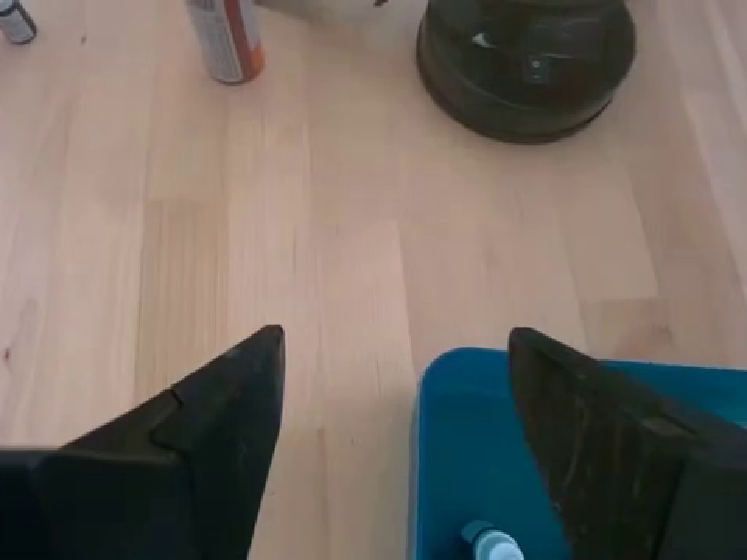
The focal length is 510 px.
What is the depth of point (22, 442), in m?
0.239
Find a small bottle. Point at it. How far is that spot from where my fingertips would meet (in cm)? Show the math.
Where the fingertips would meet: pixel (396, 365), depth: about 10.9 cm
Small bottle: pixel (220, 39), depth: about 27.5 cm
Forward = object depth - fingertip depth = 27.5 - 10.9 = 16.6 cm
Right of the fingertips: about -8.0 cm
Down from the fingertips: about -14.9 cm
Total distance = sqrt(forward^2 + right^2 + down^2) = sqrt(16.6^2 + (-8.0)^2 + (-14.9)^2) = 23.7 cm
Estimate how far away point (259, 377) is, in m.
0.090
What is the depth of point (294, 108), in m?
0.304
